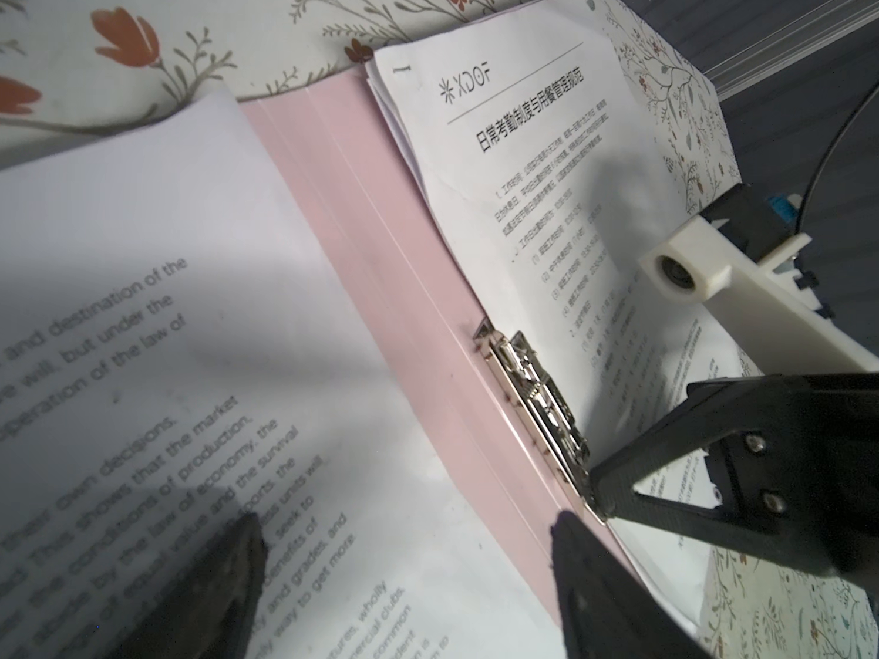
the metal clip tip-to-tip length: 87mm.
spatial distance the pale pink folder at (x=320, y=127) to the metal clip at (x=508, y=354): 108mm.
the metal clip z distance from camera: 163mm.
